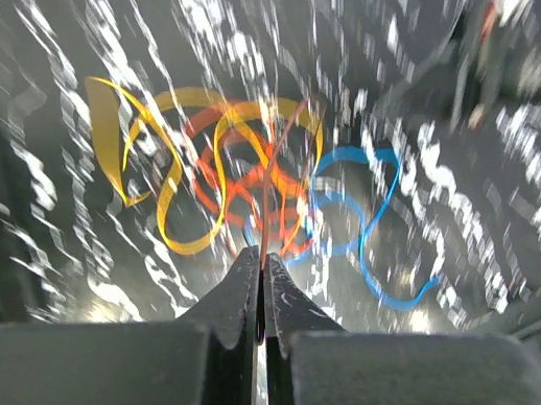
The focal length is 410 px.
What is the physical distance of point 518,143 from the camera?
1.678 feet

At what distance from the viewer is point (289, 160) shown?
1.460 ft

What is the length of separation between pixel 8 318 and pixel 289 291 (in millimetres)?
366

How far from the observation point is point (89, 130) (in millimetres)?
406

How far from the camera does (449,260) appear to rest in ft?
1.540

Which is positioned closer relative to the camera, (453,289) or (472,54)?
(472,54)

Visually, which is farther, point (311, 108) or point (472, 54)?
point (311, 108)

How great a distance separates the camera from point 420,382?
0.036 meters

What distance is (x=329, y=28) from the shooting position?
477 millimetres

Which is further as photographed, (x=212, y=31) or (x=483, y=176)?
(x=483, y=176)

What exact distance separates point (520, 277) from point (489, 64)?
0.285 metres

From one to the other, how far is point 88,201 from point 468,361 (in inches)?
16.24

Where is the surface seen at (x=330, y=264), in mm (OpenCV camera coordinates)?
(65, 67, 439)

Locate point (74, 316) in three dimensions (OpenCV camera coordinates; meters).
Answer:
(-0.185, 0.108, 0.380)

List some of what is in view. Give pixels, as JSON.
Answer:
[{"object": "thin reddish wire", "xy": [266, 214]}]

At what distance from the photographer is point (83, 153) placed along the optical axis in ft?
1.316

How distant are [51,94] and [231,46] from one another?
19.2cm

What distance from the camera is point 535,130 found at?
1.704 feet
